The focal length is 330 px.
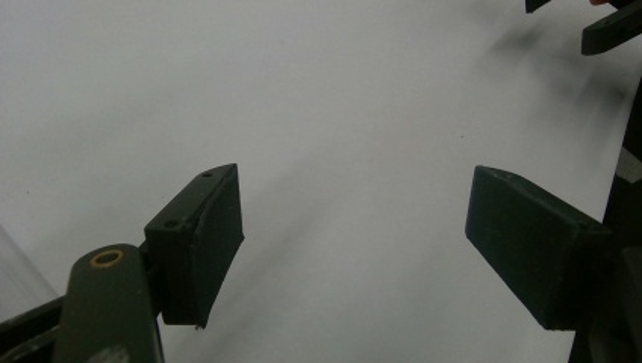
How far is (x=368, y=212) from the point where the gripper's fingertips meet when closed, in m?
0.074

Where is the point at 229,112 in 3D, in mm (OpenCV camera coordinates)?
(-52, -39, 187)

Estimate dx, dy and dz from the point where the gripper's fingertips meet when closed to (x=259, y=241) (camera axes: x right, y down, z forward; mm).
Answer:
(-40, 27, 48)

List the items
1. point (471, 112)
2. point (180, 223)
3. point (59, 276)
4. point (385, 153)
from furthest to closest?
point (471, 112) → point (385, 153) → point (59, 276) → point (180, 223)

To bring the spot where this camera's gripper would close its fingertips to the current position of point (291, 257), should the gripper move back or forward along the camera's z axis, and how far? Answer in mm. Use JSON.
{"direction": "forward", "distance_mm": 48}

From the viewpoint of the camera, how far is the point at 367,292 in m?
0.162

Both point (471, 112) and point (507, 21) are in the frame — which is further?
point (507, 21)

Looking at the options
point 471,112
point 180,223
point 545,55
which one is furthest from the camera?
point 545,55

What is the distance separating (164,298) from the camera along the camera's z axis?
0.070 m

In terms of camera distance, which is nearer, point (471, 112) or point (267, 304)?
point (267, 304)

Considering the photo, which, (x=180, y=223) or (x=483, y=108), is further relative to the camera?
(x=483, y=108)

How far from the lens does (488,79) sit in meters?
0.268

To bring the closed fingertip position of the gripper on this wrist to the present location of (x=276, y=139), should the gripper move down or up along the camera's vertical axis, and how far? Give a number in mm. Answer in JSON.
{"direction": "up", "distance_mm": 26}

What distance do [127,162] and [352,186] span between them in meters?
0.116

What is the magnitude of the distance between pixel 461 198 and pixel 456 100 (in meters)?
0.083

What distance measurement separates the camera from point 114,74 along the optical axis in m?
0.178

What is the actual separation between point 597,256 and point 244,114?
0.167m

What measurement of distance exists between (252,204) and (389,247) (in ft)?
0.250

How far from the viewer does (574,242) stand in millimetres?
68

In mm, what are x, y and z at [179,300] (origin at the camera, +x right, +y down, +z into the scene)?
(-31, 26, 70)

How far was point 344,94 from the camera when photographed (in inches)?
8.51

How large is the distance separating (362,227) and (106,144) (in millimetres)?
136

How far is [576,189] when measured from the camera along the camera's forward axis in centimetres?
23.5

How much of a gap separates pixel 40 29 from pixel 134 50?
0.155 ft

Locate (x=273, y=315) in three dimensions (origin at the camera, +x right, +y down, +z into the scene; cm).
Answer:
(-2.1, 6.0, 14.7)

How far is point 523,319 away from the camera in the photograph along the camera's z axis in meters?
0.179

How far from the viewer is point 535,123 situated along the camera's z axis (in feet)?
0.851
